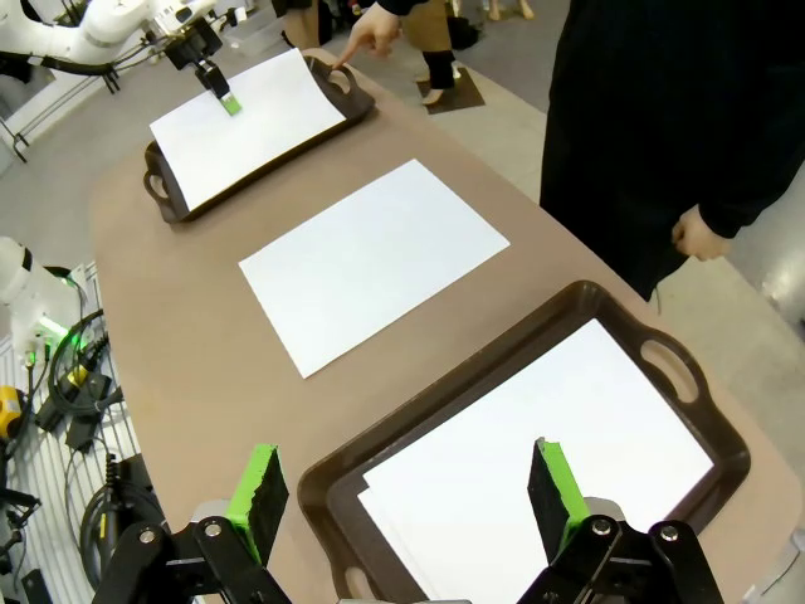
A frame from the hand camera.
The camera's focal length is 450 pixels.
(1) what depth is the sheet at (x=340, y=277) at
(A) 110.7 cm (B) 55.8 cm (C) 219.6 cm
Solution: B
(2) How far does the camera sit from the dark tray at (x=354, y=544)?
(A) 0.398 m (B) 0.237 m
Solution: A
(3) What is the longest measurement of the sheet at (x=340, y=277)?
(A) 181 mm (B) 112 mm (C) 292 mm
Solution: C
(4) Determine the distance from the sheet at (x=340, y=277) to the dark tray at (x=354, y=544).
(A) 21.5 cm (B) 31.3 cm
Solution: B
